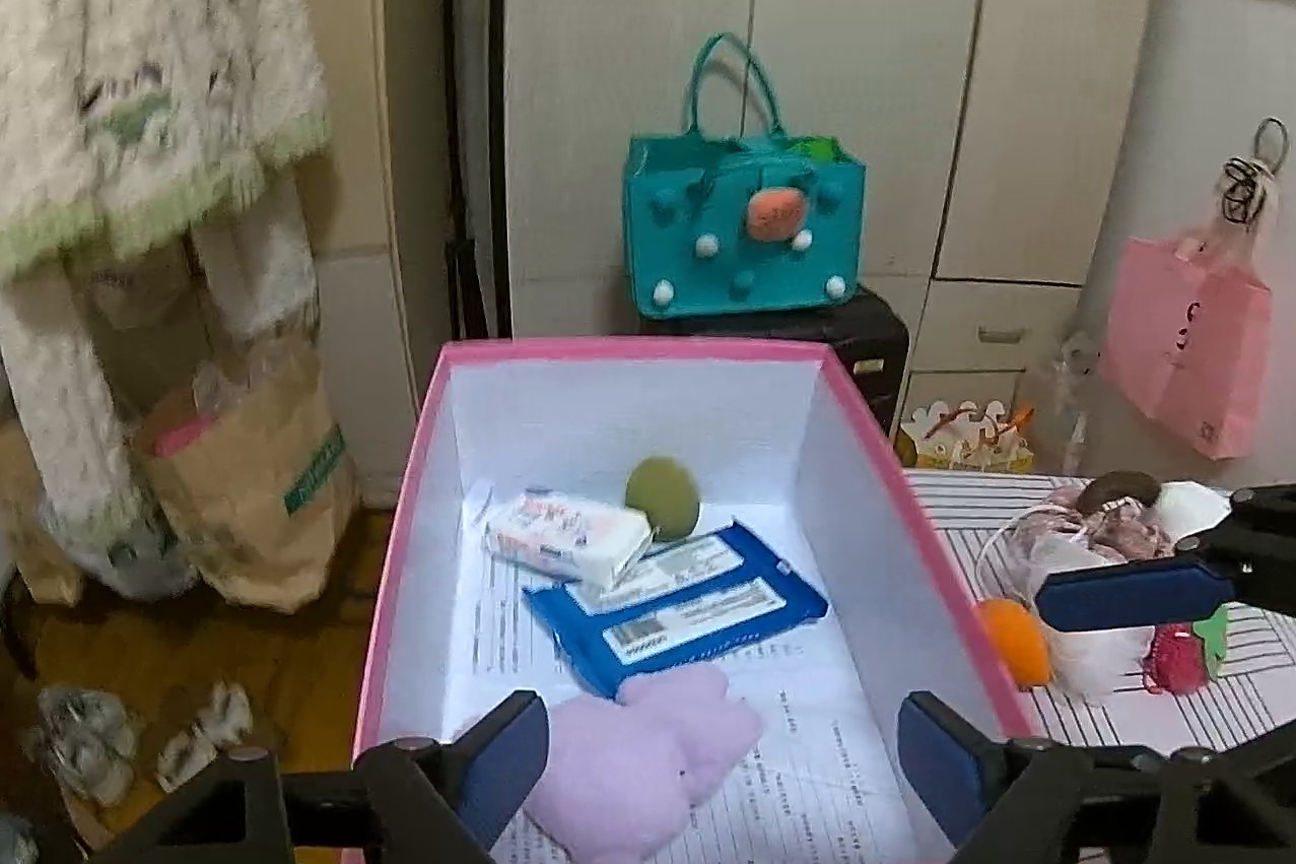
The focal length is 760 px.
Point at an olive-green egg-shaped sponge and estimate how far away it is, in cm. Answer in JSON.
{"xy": [662, 496], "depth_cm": 40.1}
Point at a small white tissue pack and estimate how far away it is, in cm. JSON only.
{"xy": [563, 537], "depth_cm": 37.7}
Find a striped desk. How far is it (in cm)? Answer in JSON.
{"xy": [1245, 674], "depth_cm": 38.0}
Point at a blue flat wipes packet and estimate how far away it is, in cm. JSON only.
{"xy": [677, 607], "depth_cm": 36.3}
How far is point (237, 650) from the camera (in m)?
1.088
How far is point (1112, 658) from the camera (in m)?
0.348
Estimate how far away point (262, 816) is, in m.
0.074
